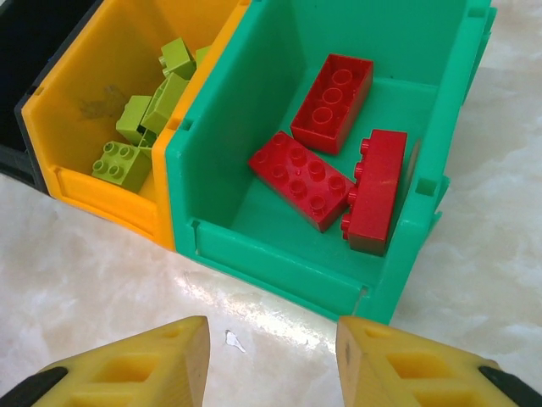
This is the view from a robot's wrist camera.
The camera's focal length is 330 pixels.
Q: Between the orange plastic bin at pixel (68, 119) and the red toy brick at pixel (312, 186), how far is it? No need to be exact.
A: Around 0.17m, point to point.
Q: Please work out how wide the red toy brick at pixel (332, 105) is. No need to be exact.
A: It's about 0.03m across.
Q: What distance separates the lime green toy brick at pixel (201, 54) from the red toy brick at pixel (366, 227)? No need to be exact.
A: Approximately 0.18m.
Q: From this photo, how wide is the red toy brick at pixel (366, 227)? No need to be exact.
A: Somewhere near 0.02m.
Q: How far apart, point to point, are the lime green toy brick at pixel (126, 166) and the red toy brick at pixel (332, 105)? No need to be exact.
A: Around 0.15m, point to point.
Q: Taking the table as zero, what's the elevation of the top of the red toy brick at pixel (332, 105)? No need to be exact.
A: Its top is 0.03m up.
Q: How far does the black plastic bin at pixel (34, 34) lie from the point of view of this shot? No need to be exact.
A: Somewhere near 0.30m.
